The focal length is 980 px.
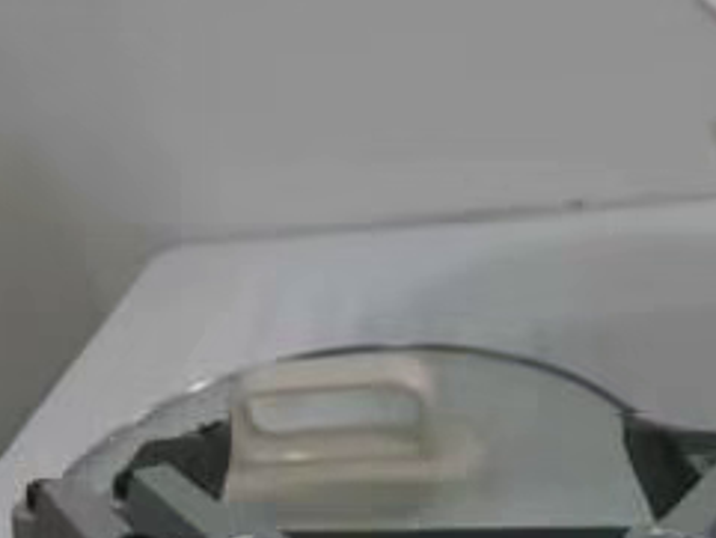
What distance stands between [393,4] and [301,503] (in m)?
0.394

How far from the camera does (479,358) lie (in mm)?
522

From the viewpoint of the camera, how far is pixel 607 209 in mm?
713

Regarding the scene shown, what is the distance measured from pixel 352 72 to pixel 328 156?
66mm

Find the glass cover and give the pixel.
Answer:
(539,432)

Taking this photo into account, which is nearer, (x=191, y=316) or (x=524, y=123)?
(x=191, y=316)

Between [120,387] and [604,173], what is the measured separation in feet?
1.238

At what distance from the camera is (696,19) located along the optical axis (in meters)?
0.663

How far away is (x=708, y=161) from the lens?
702 mm

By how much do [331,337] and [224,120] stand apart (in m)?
0.225

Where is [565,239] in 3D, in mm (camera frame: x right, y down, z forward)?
(145, -21, 675)

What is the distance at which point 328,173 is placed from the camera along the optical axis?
732 millimetres

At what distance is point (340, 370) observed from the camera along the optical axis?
0.401 m

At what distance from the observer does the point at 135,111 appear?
725mm

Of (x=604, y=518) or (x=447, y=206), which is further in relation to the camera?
(x=447, y=206)

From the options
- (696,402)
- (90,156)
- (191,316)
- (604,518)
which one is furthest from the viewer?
(90,156)

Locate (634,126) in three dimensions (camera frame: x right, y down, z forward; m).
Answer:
(0.200, -0.103, 0.697)

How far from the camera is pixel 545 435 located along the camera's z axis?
45.0cm
